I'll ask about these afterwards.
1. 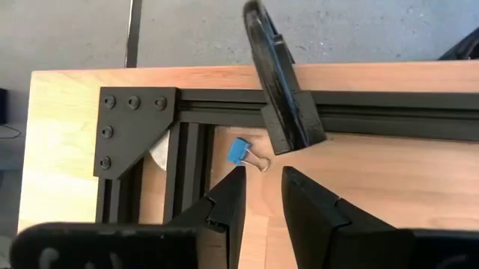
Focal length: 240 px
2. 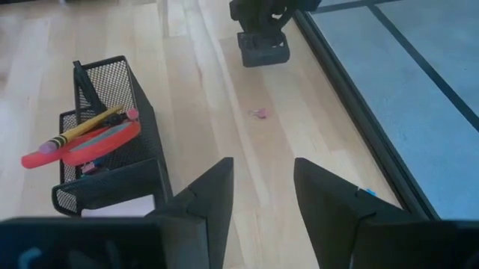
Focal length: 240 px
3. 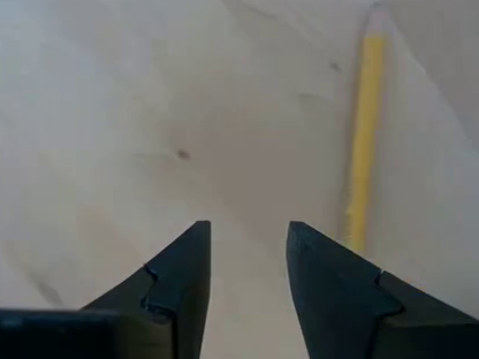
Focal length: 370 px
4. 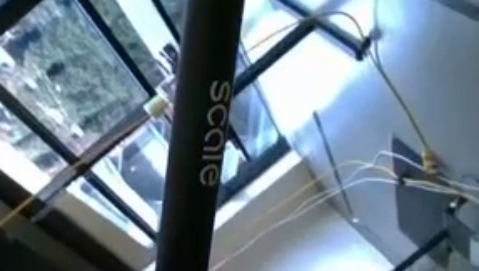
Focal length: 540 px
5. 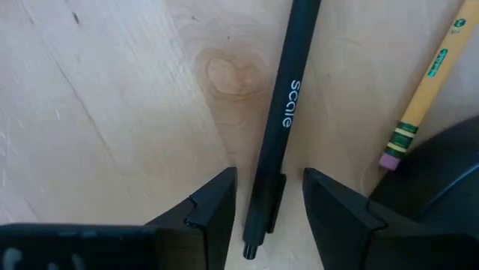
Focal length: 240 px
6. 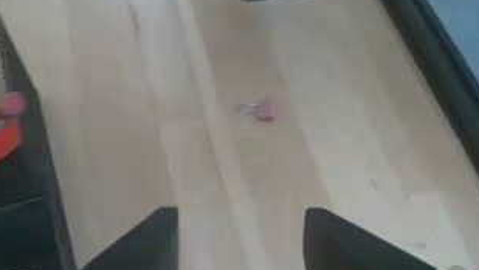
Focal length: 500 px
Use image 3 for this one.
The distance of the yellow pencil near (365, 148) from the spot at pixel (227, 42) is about 2.8 inches.
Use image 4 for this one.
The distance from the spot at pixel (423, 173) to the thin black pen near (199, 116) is 143.1 inches.
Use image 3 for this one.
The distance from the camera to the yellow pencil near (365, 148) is 6.4 inches.
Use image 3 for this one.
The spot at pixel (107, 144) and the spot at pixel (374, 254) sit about 5.0 inches from each other.
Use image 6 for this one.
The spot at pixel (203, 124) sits 13.1 inches from the camera.
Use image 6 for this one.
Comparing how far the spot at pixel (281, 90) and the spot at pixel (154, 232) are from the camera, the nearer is the spot at pixel (154, 232).
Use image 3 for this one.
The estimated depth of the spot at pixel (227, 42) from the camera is 5.8 inches.
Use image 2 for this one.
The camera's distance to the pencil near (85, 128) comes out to 7.3 inches.
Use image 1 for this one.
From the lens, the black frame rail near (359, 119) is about 4.5 inches away.
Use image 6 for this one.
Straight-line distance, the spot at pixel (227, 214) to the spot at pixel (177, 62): 4.7 inches.
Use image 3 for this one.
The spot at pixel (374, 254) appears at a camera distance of 6.8 inches.
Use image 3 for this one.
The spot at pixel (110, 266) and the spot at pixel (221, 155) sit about 2.8 inches from each other.
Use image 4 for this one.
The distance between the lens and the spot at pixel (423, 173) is 139.8 inches.
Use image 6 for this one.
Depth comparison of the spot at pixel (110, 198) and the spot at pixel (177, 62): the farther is the spot at pixel (177, 62).
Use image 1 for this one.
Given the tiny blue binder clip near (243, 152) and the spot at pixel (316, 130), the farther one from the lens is the tiny blue binder clip near (243, 152).
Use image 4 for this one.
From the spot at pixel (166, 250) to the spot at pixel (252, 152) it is 223.8 inches.
